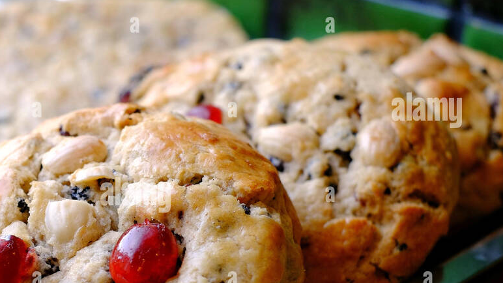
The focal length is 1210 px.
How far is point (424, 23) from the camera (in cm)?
48.5
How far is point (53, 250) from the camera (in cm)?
32.6
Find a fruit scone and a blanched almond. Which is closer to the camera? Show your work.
Fruit scone: pixel (92, 270), depth ≈ 32.0 cm
Blanched almond: pixel (287, 141), depth ≈ 36.2 cm
Depths: 32.0 < 36.2
Closer to the camera: fruit scone
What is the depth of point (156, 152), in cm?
33.3
